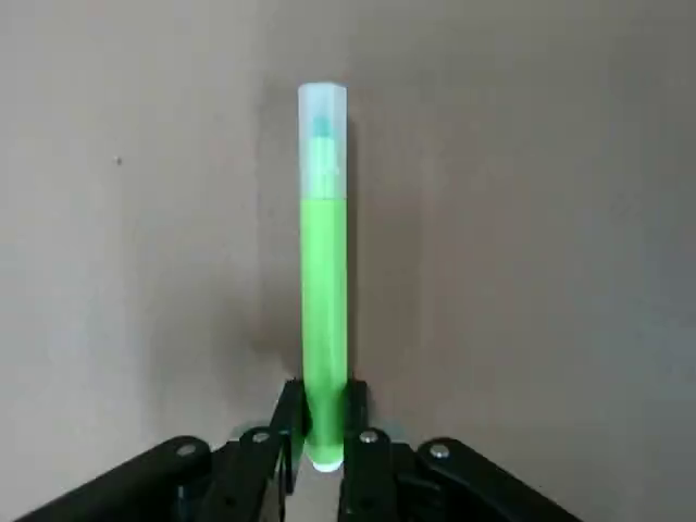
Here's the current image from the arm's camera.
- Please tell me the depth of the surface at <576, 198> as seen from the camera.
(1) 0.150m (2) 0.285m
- 1
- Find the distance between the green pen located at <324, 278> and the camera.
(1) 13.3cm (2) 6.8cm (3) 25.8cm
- 1
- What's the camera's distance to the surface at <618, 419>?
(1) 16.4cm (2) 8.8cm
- 1
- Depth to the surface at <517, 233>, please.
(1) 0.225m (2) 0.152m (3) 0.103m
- 2
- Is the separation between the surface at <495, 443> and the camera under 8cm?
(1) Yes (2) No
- 2
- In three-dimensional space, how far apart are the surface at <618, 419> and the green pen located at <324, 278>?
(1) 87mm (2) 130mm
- 2
